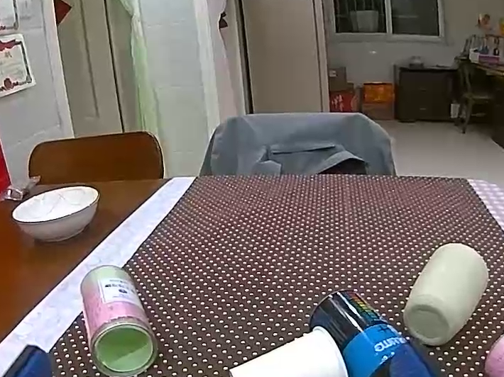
After a 180-degree roll of the camera about its lens axis, is the blue cup seen at [362, 346] pictured to the right or left of the pale green cup seen at [447, 296]?
Right
In the picture, if the blue cup seen at [362, 346] slid a little to the left, would the sideways gap between the blue cup seen at [362, 346] and the pink-and-green cup seen at [118, 332] widen?
No
If a tool sweeps the pale green cup seen at [447, 296] rightward in the camera image, does the pale green cup seen at [447, 296] get closer to the pink-and-green cup seen at [118, 332]?
No
